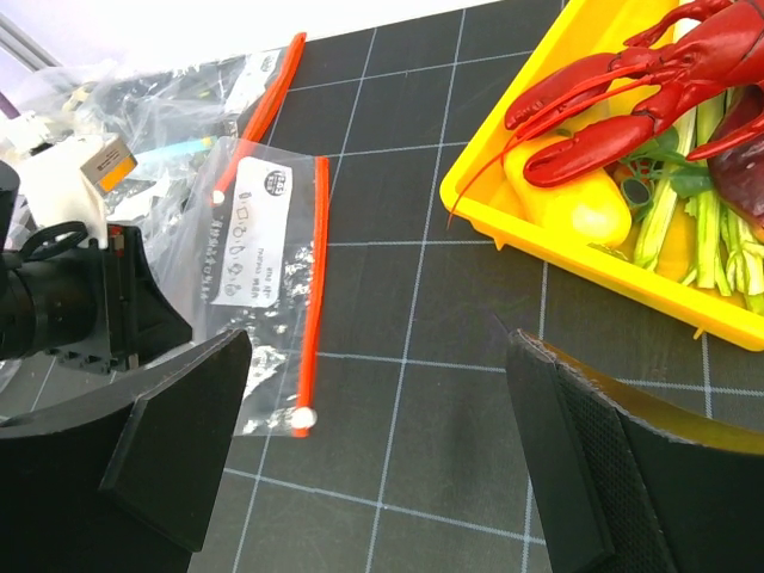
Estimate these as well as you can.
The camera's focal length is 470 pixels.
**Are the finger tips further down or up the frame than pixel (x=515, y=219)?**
Down.

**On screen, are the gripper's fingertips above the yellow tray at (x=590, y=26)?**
No.

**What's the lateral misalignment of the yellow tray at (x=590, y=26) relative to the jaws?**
Right: 7.2 inches.

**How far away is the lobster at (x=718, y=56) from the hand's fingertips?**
11.1 inches.

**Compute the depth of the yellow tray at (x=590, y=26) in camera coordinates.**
16.0 inches.

